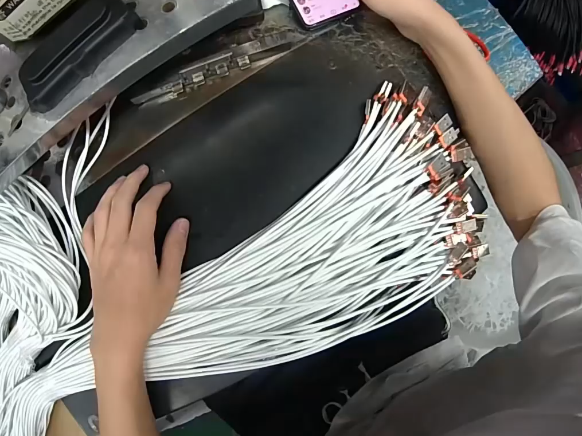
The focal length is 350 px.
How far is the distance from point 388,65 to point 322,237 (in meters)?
0.195

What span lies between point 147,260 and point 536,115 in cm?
128.5

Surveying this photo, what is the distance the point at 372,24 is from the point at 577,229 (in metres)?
0.309

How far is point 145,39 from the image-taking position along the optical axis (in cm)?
22.1

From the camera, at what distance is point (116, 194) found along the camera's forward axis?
0.299 m

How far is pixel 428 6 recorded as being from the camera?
0.269 meters

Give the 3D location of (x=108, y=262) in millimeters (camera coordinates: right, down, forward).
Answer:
(-155, 42, 273)

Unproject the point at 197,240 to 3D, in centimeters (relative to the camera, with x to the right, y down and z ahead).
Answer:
(-9.0, 2.3, 33.3)

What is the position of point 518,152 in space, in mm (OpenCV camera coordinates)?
(224, -58, 289)

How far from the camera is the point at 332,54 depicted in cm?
34.1

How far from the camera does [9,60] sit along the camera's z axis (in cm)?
21.9

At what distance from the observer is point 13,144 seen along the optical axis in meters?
0.217

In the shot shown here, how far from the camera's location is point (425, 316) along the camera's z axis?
1.740ft

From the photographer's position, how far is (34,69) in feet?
0.639

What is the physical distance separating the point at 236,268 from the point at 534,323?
286 mm

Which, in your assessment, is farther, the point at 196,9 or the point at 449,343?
the point at 449,343

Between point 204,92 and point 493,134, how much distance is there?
0.297 m

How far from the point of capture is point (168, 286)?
0.967 feet

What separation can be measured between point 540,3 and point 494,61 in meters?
0.251
